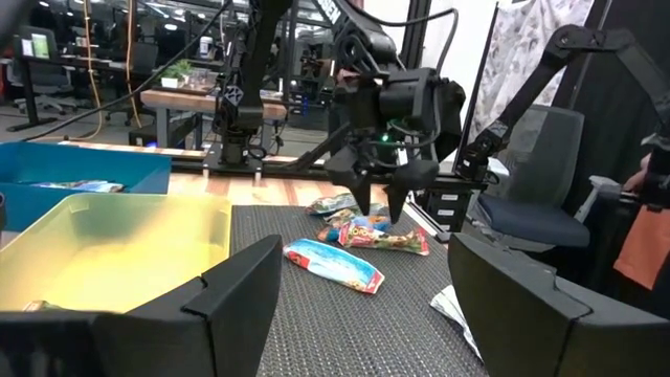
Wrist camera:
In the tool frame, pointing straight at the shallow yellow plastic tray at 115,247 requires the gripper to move down.
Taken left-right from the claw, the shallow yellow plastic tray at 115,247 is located 29.0 centimetres left.
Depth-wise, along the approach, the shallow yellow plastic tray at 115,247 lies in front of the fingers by 27.7 centimetres.
